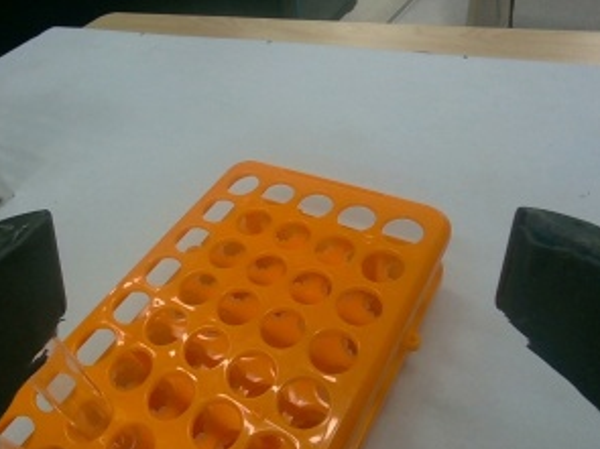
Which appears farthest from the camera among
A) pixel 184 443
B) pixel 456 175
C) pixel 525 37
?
pixel 525 37

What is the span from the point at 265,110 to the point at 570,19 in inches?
72.31

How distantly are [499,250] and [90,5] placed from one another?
1.130 m

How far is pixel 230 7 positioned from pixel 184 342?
1.518m

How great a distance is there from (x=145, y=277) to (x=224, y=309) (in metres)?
0.047

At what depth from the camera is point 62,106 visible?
0.451 m

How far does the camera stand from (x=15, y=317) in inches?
2.59

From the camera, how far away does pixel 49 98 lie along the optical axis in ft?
1.535

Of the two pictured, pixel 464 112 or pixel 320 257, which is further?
pixel 464 112

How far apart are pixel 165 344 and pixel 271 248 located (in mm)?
64

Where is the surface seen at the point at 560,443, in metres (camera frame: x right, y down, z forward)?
(0.102, 0.087, 0.186)

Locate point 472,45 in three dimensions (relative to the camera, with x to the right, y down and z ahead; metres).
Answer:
(0.168, -0.176, 0.456)

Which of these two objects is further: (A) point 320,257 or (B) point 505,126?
(B) point 505,126

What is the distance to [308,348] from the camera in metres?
0.170

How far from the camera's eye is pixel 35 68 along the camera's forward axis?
0.536 m

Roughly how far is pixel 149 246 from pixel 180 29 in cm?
43.5

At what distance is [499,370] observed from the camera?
0.685ft

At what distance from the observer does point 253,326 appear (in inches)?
7.06

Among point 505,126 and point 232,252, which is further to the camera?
point 505,126

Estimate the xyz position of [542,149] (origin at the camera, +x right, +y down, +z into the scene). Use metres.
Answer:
(0.155, -0.049, 0.305)

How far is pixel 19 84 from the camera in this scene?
0.507 m

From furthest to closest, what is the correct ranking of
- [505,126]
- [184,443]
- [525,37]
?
[525,37] > [505,126] > [184,443]

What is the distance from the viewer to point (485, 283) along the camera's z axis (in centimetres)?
24.0
